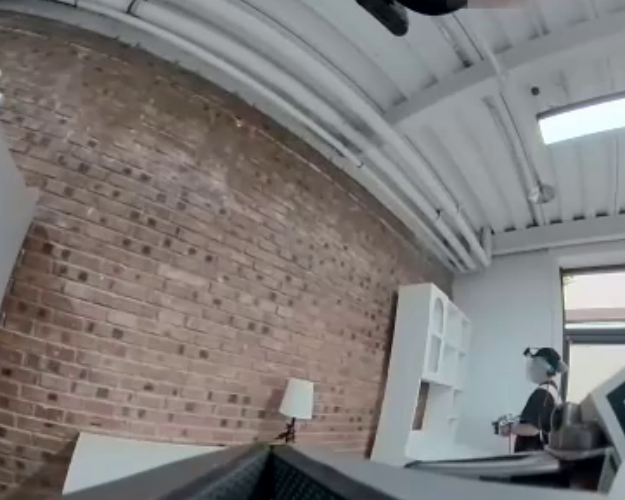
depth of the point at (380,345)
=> The depth of the point at (380,345) is 1.81 meters.
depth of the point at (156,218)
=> The depth of the point at (156,218) is 0.97 meters.
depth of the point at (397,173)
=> The depth of the point at (397,173) is 1.84 meters.
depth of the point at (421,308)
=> The depth of the point at (421,308) is 1.79 meters.
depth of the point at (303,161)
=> The depth of the point at (303,161) is 1.66 meters.
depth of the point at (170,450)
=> The depth of the point at (170,450) is 0.69 meters.
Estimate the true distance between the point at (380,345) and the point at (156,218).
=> The point at (380,345) and the point at (156,218) sit about 1.64 meters from each other.
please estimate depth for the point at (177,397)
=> Looking through the camera, the point at (177,397) is about 0.83 meters away.
